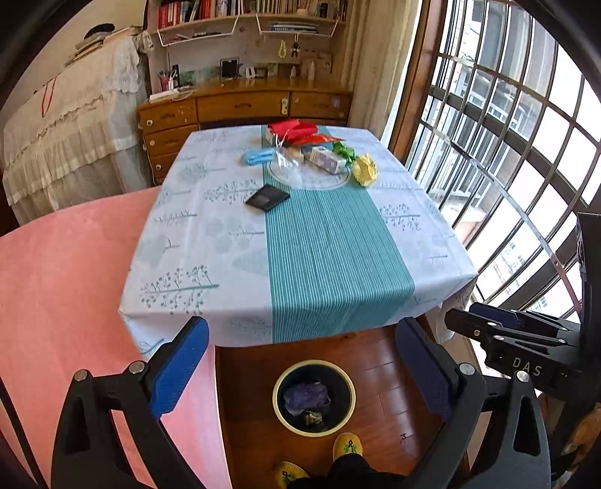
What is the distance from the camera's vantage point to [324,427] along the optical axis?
0.60m

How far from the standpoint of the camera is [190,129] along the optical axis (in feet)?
3.36

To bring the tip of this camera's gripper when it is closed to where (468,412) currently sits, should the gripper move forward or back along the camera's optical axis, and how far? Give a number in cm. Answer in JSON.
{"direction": "back", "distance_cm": 8.7}

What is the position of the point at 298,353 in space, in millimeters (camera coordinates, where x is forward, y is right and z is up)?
(882, -3, -403)

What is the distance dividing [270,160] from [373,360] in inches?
33.84

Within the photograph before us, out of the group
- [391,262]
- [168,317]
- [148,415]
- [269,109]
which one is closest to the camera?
[148,415]

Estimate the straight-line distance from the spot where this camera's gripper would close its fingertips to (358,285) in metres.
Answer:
0.23

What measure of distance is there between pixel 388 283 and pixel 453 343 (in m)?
0.69

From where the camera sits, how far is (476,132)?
59.7 cm

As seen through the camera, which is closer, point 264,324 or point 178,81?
point 264,324

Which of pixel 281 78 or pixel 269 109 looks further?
pixel 281 78

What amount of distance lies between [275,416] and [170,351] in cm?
85.4

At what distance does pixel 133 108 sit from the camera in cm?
86.7

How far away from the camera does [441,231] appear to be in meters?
0.44

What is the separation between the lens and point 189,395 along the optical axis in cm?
34.1

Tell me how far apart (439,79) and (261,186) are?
1.01 m

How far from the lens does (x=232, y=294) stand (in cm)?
31.0

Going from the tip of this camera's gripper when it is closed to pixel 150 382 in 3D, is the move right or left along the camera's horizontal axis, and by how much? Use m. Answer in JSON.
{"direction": "left", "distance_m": 0.052}

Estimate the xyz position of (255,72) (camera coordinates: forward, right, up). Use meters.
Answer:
(1.160, -0.293, 1.202)

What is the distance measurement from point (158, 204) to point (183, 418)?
1.401 ft

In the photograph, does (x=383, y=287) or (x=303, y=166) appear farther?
(x=303, y=166)

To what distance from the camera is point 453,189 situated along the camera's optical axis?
81.0cm

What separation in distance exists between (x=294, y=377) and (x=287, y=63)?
177.6cm

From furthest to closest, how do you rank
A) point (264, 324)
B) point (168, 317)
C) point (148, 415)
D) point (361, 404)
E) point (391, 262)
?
point (361, 404), point (391, 262), point (264, 324), point (168, 317), point (148, 415)

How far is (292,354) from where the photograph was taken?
0.88m

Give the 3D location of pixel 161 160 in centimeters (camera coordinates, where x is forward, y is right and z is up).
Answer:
(110.6, -81.1, 55.1)

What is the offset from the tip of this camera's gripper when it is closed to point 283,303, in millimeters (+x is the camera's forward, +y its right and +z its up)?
(179, -21, -32)
